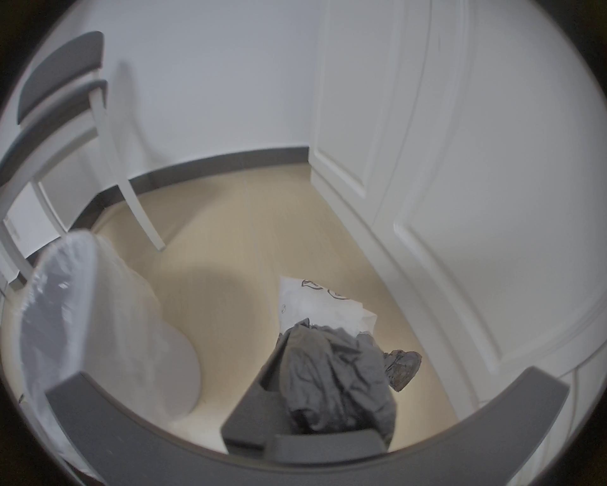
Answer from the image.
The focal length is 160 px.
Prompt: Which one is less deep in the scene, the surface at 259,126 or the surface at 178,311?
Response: the surface at 178,311

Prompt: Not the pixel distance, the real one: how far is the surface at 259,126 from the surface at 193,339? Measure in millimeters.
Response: roughly 769 millimeters

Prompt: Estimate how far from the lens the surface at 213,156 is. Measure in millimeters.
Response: roughly 617 millimeters

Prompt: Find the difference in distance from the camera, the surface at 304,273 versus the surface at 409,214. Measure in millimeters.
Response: roughly 127 millimeters

